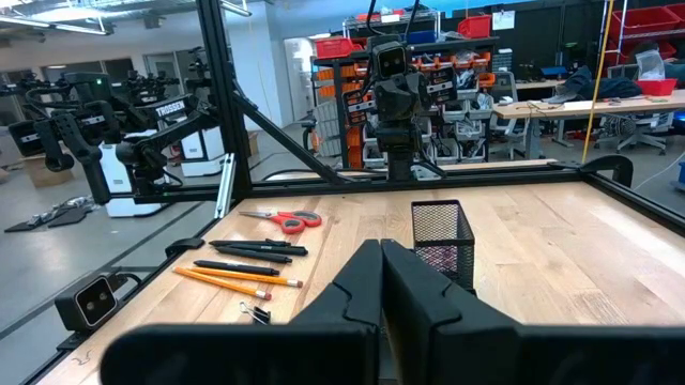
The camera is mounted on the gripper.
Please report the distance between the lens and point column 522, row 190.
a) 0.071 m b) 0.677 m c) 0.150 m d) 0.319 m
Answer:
b
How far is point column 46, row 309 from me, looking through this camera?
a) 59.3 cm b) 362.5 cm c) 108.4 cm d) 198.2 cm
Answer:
d
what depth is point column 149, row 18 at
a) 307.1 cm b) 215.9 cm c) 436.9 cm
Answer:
c
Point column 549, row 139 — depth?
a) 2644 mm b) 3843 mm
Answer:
b
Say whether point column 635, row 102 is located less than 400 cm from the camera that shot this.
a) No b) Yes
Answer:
b
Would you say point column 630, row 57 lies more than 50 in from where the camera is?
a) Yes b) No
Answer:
a
